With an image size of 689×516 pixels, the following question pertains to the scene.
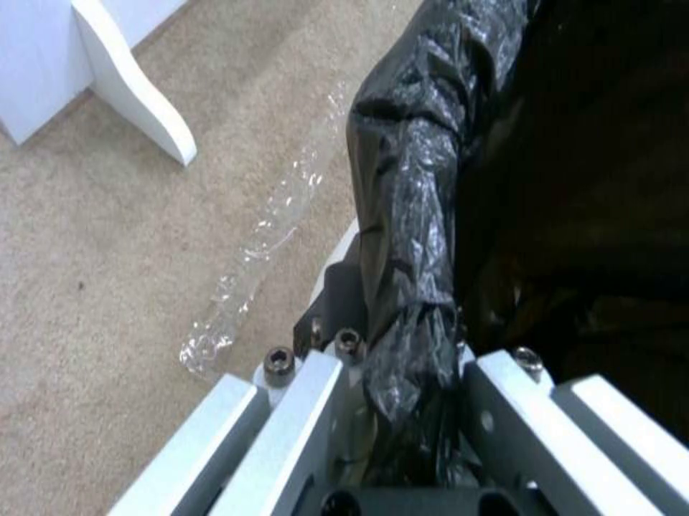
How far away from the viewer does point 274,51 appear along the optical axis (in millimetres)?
569

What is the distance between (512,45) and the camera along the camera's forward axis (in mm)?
120

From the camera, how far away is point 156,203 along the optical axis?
16.93 inches

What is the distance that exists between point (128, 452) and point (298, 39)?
1.674 feet

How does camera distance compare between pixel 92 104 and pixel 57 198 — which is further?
pixel 92 104

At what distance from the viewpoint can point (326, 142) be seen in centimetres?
53.9

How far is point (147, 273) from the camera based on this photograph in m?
0.400

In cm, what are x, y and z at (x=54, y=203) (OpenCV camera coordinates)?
(-32.9, -4.6, 39.5)

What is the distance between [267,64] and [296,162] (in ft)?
0.472

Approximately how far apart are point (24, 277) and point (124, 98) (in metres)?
0.186

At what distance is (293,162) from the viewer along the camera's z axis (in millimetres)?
509

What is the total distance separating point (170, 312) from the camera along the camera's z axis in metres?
0.394

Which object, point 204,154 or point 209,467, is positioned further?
point 204,154

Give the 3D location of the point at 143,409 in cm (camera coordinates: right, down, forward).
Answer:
(-20.5, 11.7, 35.5)

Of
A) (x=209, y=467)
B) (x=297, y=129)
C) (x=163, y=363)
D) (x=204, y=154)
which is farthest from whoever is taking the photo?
(x=297, y=129)

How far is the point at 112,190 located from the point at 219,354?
0.659 ft

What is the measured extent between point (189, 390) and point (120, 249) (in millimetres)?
148

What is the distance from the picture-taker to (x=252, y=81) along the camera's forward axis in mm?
536

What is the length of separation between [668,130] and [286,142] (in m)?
0.429

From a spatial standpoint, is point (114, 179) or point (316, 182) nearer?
point (114, 179)

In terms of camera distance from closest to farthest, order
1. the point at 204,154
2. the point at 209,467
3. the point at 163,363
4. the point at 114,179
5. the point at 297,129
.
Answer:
1. the point at 209,467
2. the point at 163,363
3. the point at 114,179
4. the point at 204,154
5. the point at 297,129

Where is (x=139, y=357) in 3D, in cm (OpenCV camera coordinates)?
(-21.7, 8.0, 37.0)

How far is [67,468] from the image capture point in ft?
1.059
